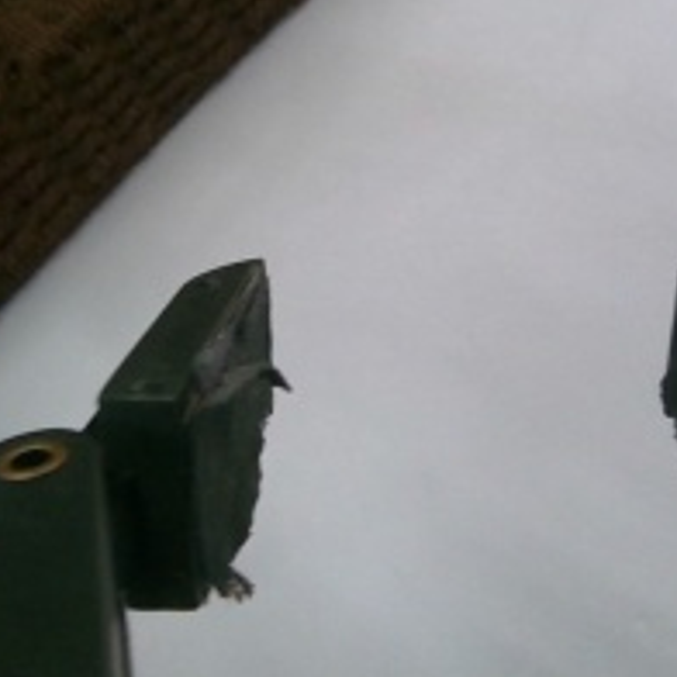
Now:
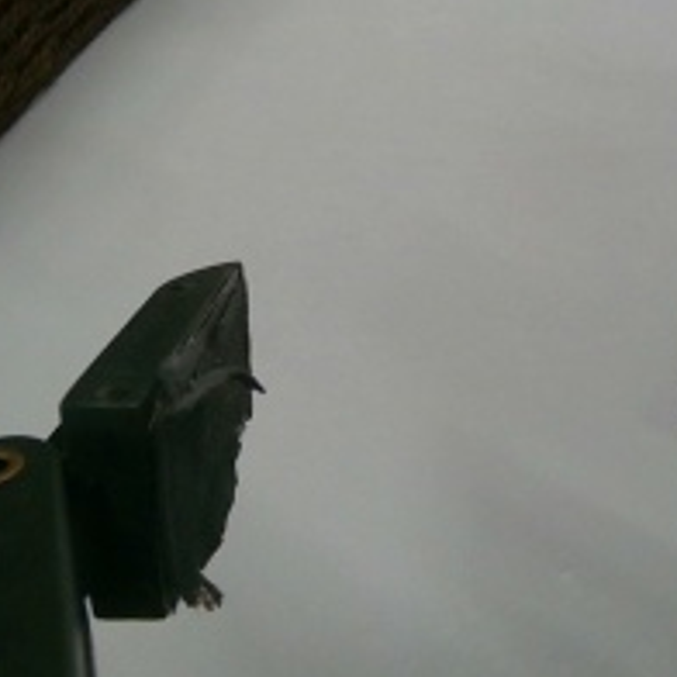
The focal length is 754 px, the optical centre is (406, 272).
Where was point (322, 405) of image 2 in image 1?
[404, 457]
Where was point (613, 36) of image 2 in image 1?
[676, 113]
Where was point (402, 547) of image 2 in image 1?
[481, 594]
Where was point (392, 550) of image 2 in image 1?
[471, 597]
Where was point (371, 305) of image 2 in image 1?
[449, 363]
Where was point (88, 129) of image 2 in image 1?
[183, 195]
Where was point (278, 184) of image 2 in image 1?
[360, 248]
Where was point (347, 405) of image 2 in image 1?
[427, 458]
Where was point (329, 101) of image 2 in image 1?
[408, 172]
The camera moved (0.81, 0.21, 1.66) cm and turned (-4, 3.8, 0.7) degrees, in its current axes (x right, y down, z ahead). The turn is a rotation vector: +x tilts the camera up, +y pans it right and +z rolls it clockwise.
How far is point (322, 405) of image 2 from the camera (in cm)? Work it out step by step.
In image 1: (404, 457)
Lens distortion: small
Without the rotation = (404, 457) rotated by (4, -3.8, -0.7) degrees = (356, 403)
Shift in x = 356 − 322 = 34 px
Pixels from centre = 356 − 406 = -50 px
Depth = (focal length × move right − pixels from centre × move ahead) ÷ shift = (754 × 0.81 − (-50) × 1.66) ÷ 34 = (610.74 − (-83)) ÷ 34 = 693.74 ÷ 34 = 20.4 cm
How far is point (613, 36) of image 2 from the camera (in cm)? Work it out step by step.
In image 1: (676, 113)
Lens distortion: small
Without the rotation = (676, 113) rotated by (4, -3.8, -0.7) degrees = (623, 58)
Shift in y = 58 − 36 = 22 px
Pixels from centre = 58 − 272 = -214 px
Depth = (focal length × move down − pixels from centre × move ahead) ÷ shift = (754 × 0.21 − (-214) × 1.66) ÷ 22 = (158.34 − (-355.24)) ÷ 22 = 513.58 ÷ 22 = 23.3 cm
